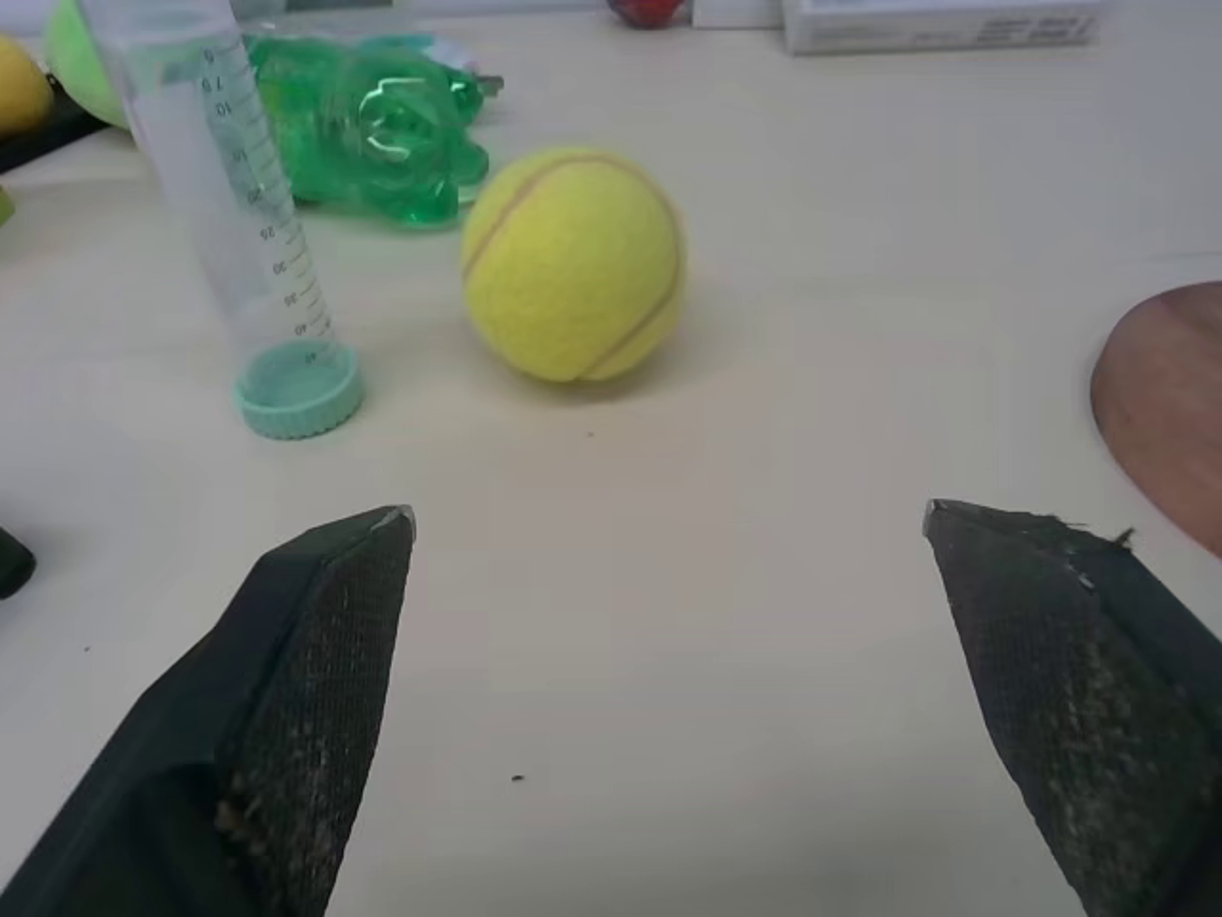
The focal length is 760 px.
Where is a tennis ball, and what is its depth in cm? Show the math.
Location: (575, 249)
Opposite edges: (573, 149), (573, 381)
Size in pixels = 381 - 149 = 232 px
Actual size ≈ 6.1 cm
Distance from the camera = focal length × actual size / size in pixels = 760 × 6.1 / 232 = 20.0 cm
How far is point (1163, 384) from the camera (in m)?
0.200
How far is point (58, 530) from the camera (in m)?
0.190
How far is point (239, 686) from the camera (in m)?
0.061
